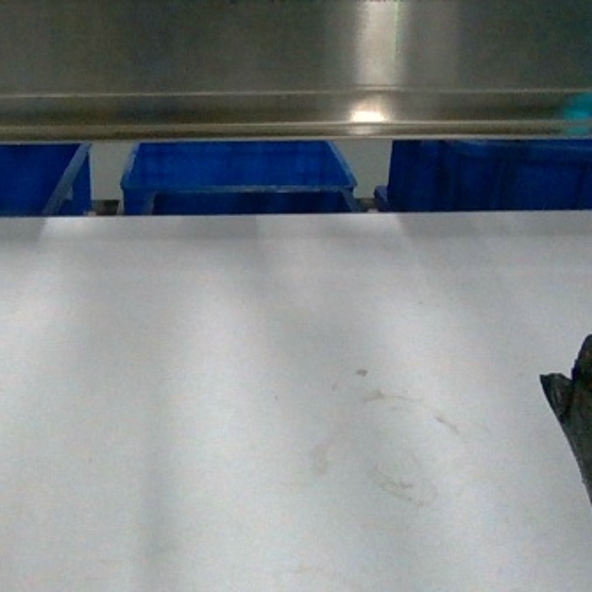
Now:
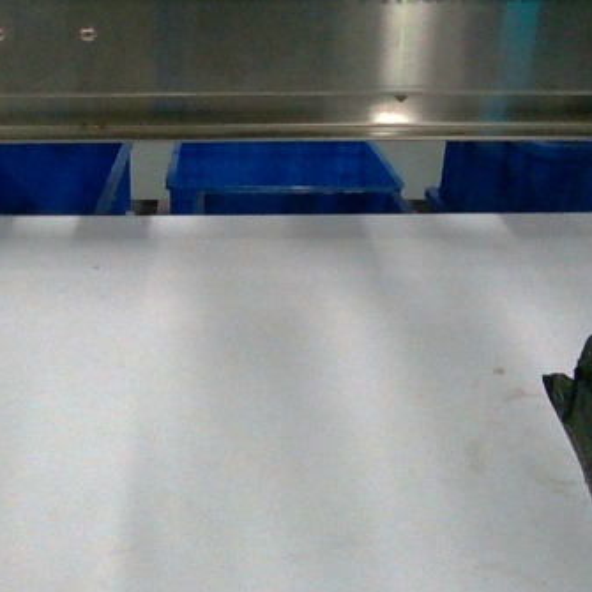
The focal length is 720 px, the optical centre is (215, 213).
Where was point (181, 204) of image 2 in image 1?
[132, 204]
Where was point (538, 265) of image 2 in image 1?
[424, 265]
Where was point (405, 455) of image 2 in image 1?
[248, 456]
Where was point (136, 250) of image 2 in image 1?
[26, 251]
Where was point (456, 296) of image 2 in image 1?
[336, 296]
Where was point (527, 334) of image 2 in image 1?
[398, 335]
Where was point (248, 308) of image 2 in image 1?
[124, 309]
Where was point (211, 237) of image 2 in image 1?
[103, 238]
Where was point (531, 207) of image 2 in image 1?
[462, 206]
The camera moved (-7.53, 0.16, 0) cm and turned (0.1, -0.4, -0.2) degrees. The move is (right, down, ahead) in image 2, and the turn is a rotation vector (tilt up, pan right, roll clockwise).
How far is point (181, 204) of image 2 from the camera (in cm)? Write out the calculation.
Same point in image 1: (132, 204)
Lens distortion: small
Corrected for the turn = (132, 204) rotated by (-0.1, 0.4, 0.2) degrees = (137, 205)
Parallax in x = 137 - 181 = -44 px
Pixels from centre = 137 - 215 = -78 px
Depth = (focal length × move right - pixels from centre × move ahead) / parallax = (720 × (-7.53) - (-78) × 0) / (-44) = (-5421.6 - 0) / (-44) = -5421.6 / (-44) = 123.2 cm
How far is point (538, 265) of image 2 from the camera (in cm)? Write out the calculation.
Same point in image 1: (424, 265)
Lens distortion: small
Corrected for the turn = (424, 265) rotated by (-0.1, 0.4, 0.2) degrees = (429, 267)
Parallax in x = 429 - 538 = -109 px
Pixels from centre = 429 - 215 = 214 px
Depth = (focal length × move right - pixels from centre × move ahead) / parallax = (720 × (-7.53) - 214 × 0) / (-109) = (-5421.6 - 0) / (-109) = -5421.6 / (-109) = 49.7 cm
